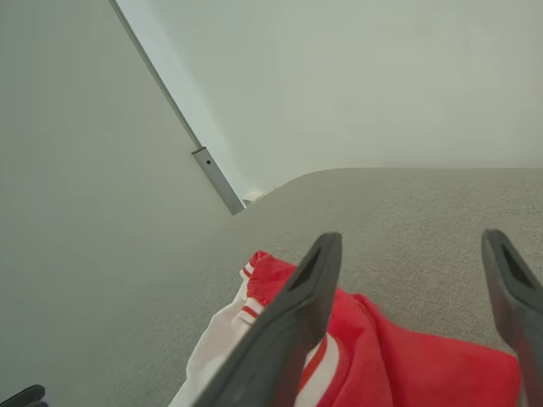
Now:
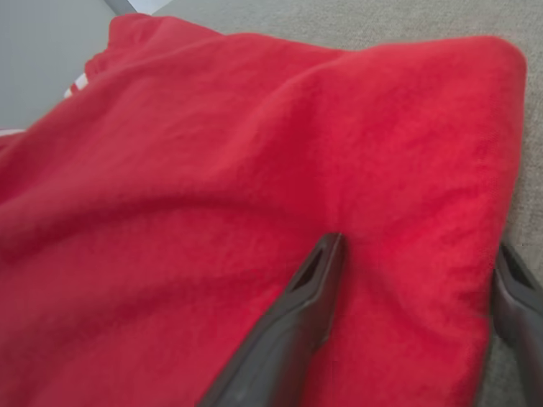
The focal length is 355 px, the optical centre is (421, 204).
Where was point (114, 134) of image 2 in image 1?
hidden
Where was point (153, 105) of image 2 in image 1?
hidden
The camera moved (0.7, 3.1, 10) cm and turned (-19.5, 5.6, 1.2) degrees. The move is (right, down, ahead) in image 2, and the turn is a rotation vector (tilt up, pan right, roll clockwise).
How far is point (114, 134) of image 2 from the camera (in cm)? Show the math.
In image 1: hidden, so can't triangulate
Depth ≈ 13.0 cm
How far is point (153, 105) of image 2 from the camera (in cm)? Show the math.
In image 1: hidden, so can't triangulate
Depth ≈ 13.2 cm
